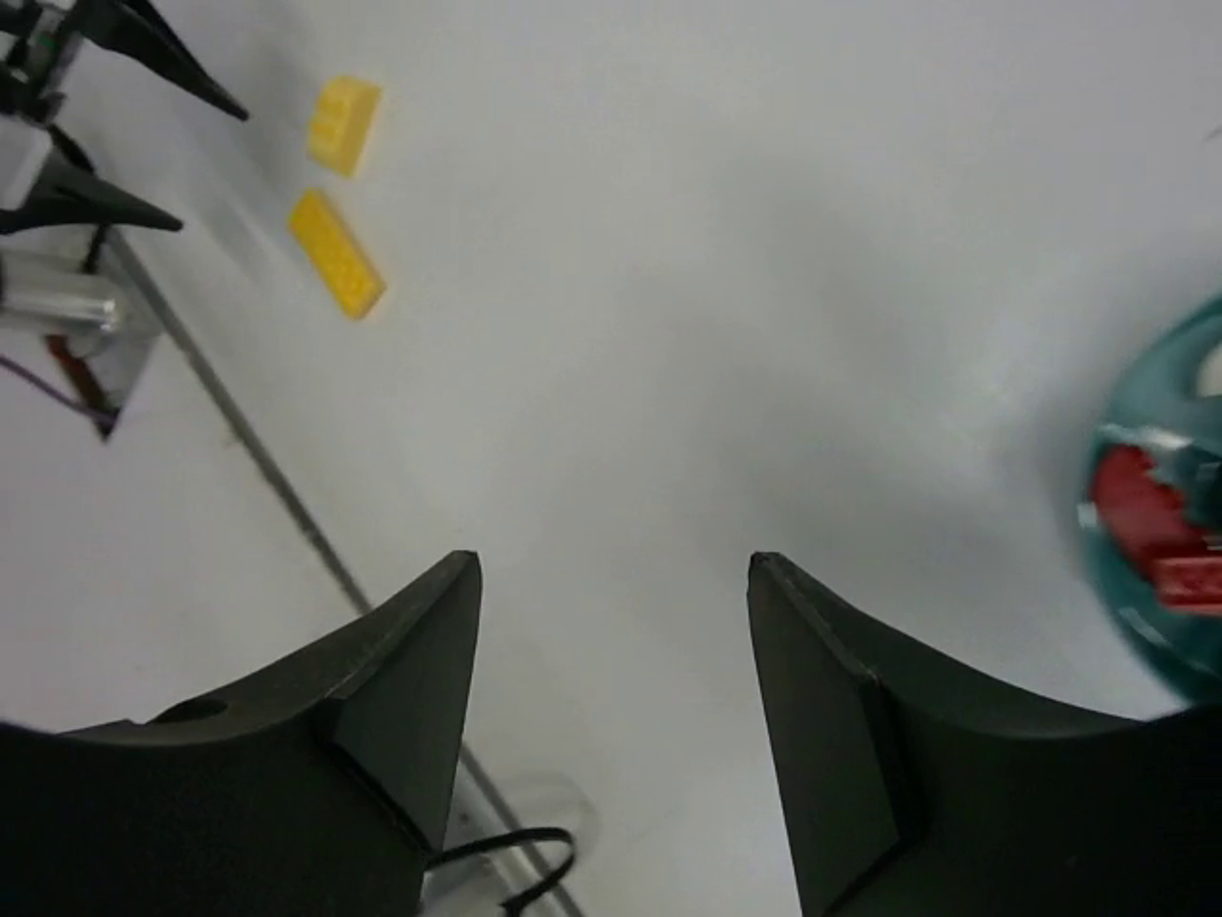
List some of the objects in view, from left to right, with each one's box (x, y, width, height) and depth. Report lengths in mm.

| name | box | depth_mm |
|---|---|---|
| yellow block | [288, 189, 98, 130] | 508 |
| yellow block | [307, 76, 75, 102] | 484 |
| teal bowl | [1079, 296, 143, 407] | 257 |

